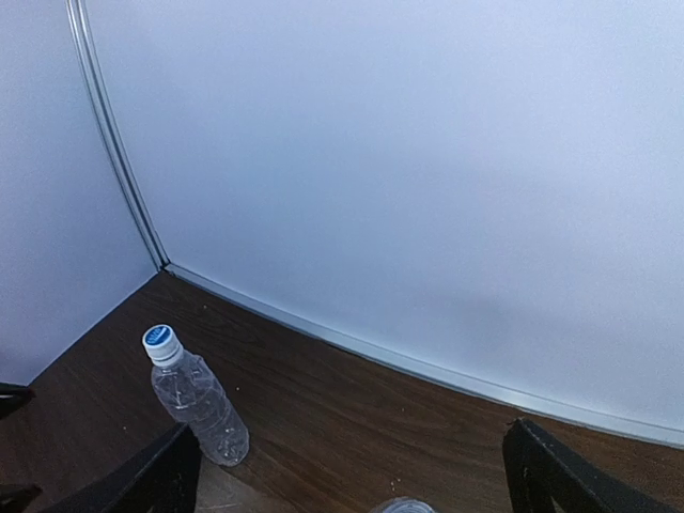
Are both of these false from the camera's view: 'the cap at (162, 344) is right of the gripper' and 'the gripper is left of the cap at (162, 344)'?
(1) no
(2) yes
2
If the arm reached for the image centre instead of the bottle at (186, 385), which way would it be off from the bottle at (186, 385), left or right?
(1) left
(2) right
2
